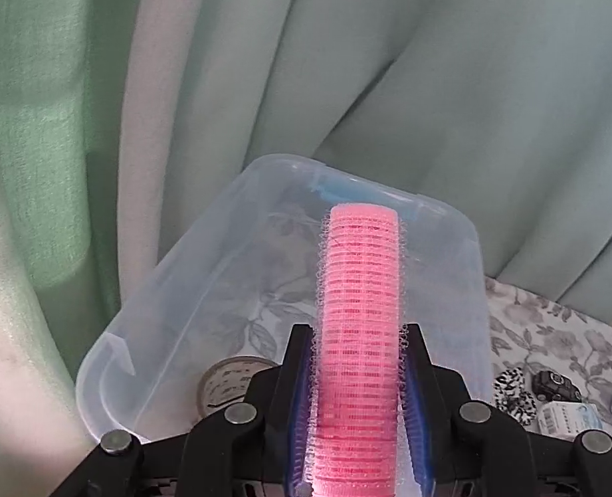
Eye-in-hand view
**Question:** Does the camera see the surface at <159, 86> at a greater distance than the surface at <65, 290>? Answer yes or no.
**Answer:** No

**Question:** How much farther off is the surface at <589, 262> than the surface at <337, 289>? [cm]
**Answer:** Close to 34.3cm.

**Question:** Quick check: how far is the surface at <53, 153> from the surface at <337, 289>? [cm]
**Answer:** Just about 28.0cm.

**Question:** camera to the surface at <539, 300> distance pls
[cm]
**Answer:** 51.6cm, roughly.

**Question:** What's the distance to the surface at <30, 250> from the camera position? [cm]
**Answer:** 29.8cm.

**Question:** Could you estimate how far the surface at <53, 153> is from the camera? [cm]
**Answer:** 27.2cm or so.

